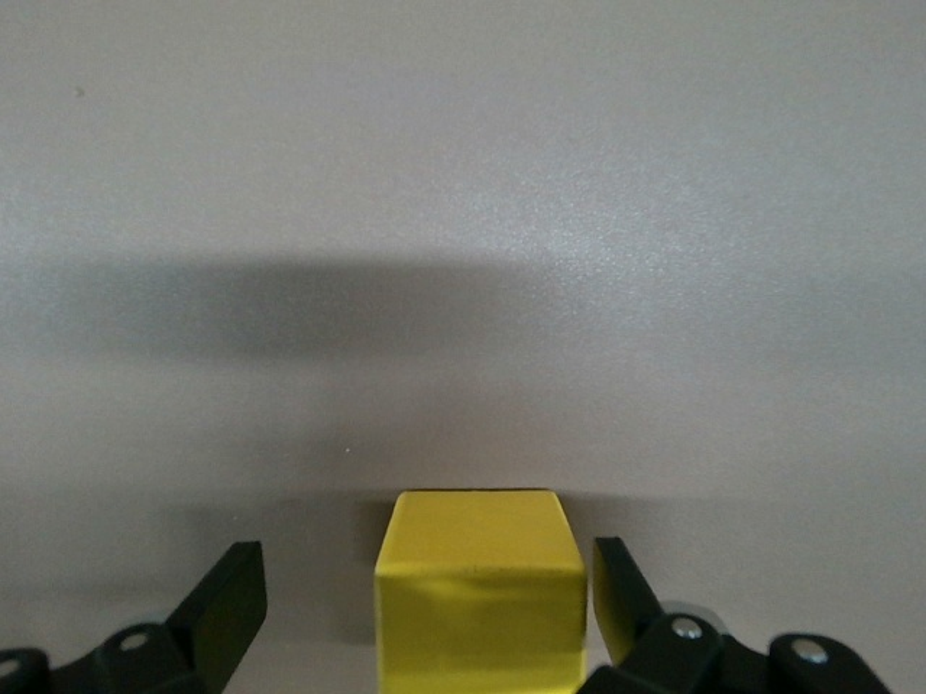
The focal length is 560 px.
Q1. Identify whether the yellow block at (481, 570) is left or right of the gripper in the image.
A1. right

